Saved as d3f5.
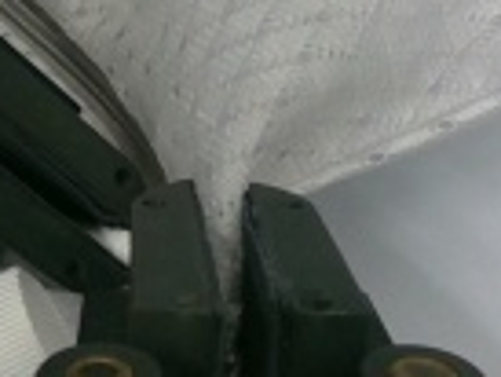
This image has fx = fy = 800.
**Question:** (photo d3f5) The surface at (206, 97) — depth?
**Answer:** 11.7 cm

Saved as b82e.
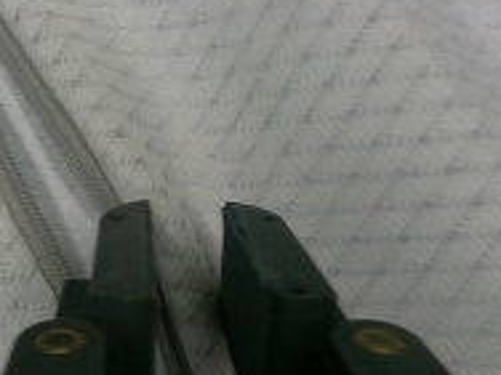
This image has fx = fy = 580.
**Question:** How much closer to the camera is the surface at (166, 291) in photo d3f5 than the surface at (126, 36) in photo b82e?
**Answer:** 6.2 cm

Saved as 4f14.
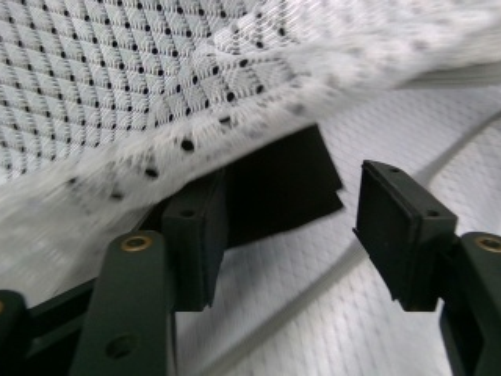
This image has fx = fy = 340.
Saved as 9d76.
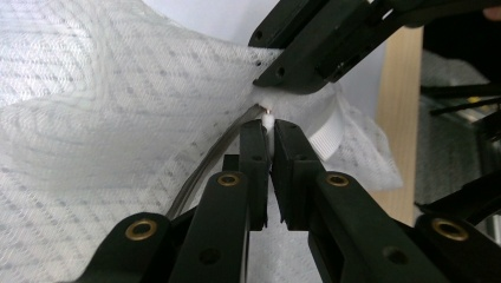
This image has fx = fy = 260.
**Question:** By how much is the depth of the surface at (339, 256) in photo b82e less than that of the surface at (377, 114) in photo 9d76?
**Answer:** 4.7 cm

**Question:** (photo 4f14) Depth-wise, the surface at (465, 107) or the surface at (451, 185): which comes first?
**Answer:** the surface at (451, 185)

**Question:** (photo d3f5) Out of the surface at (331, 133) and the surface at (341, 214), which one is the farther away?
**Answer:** the surface at (341, 214)

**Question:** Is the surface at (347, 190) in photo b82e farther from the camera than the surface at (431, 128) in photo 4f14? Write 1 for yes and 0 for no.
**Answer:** 0

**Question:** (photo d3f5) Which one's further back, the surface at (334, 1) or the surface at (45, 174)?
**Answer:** the surface at (334, 1)

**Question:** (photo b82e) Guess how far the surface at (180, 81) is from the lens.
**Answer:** 13.8 cm

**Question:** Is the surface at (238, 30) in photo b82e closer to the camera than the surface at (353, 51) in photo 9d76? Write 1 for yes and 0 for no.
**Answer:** 0

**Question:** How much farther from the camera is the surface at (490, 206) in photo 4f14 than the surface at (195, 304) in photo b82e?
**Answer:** 8.2 cm

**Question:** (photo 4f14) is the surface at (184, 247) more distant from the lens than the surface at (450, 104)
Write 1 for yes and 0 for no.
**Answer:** 0

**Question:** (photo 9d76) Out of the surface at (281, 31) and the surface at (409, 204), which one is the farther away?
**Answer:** the surface at (409, 204)

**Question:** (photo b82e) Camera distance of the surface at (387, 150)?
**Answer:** 14.1 cm

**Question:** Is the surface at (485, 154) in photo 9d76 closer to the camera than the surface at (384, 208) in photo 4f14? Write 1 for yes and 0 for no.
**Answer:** 0

